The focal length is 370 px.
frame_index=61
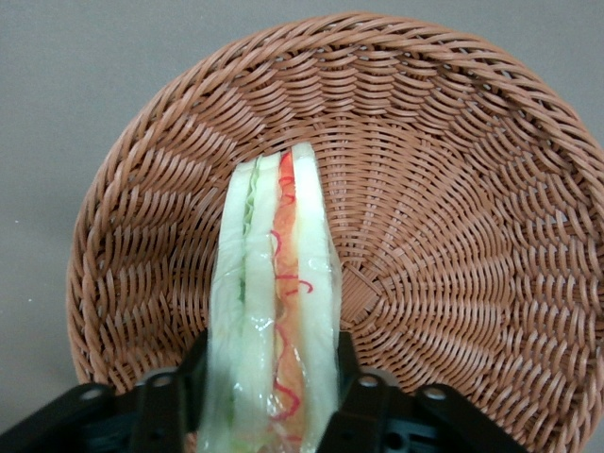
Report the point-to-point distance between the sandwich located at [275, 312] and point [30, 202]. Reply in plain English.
About 191 millimeters apart.
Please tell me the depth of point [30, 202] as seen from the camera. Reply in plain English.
Maybe 227 millimeters.
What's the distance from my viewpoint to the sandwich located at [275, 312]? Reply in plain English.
It's 136 millimeters away.
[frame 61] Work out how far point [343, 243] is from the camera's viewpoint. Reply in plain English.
Roughly 223 millimeters from the viewpoint.
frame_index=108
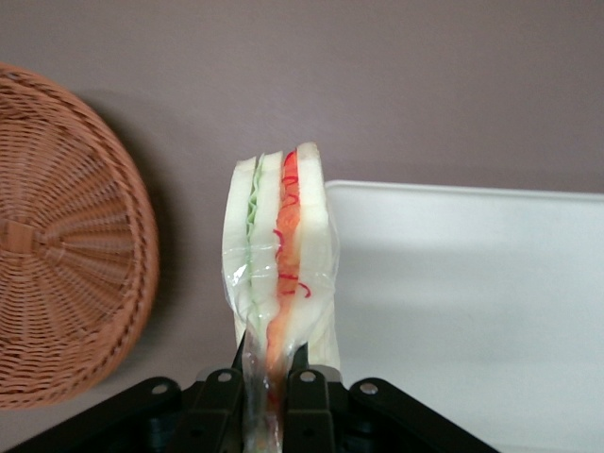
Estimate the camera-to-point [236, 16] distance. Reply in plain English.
Roughly 323 millimeters from the viewpoint.
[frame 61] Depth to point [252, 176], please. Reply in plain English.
About 190 millimeters from the camera.
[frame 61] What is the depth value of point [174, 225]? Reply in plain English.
Depth: 216 millimeters.
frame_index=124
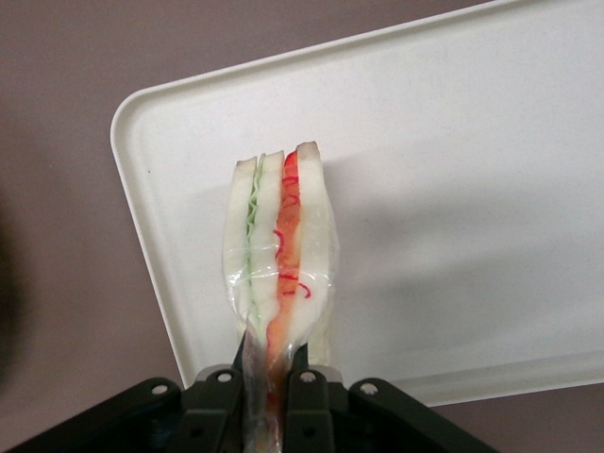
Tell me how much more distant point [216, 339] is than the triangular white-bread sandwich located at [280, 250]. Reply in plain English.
Roughly 135 millimeters.
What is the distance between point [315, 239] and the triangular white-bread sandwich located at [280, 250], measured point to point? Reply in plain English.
They're about 15 millimeters apart.
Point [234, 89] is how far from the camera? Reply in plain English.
Close to 250 millimeters.
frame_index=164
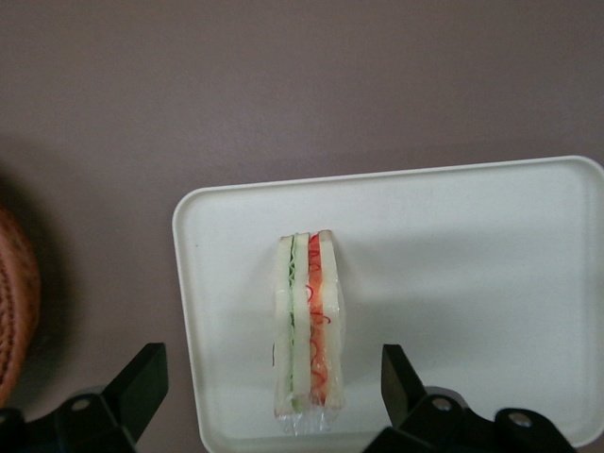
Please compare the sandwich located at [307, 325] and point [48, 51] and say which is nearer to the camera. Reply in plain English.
The sandwich located at [307, 325] is nearer the lens.
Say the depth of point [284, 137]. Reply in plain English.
Depth: 325 millimeters.
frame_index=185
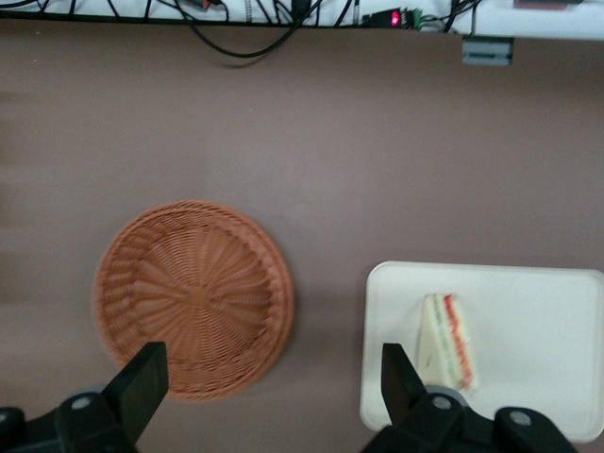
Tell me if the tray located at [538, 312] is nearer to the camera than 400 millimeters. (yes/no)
No
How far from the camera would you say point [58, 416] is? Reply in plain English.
About 99 millimeters from the camera.
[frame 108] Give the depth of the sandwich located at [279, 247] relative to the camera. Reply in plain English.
About 153 millimeters.
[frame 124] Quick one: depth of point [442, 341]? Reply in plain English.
Somewhere near 275 millimeters.
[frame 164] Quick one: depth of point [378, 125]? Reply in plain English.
It's about 321 millimeters away.
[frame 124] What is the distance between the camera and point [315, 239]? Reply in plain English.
Point [315, 239] sits about 154 millimeters away.
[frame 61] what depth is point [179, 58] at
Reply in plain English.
The camera is 222 millimeters from point [179, 58].
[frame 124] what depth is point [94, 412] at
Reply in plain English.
Around 99 millimeters.
